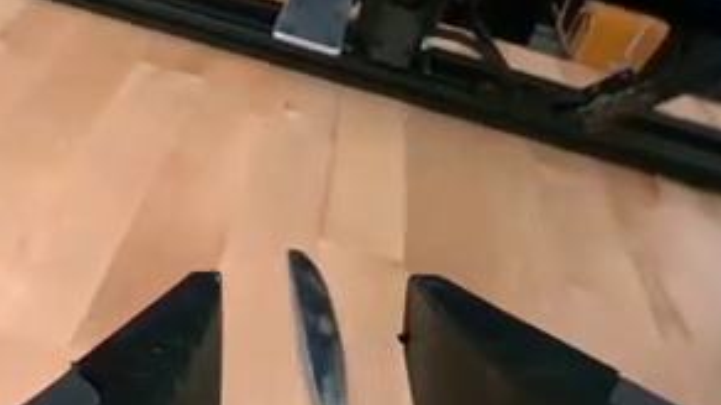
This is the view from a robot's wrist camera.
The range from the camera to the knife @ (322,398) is 335 millimeters.
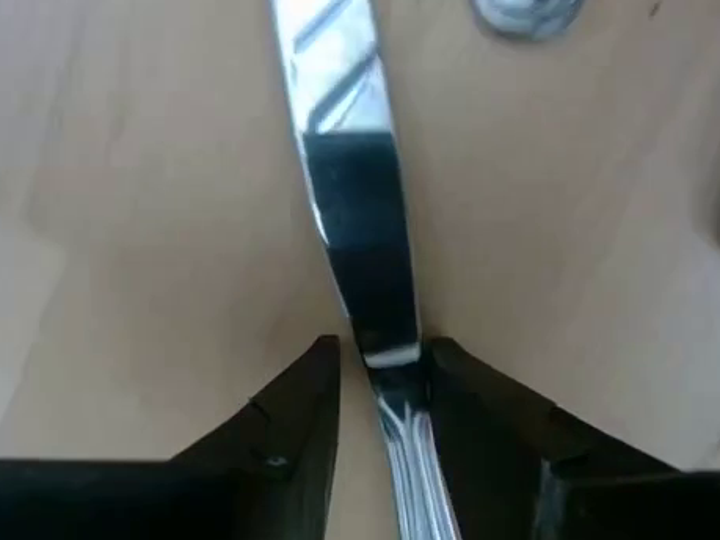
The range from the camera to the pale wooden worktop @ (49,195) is 93 millimeters.
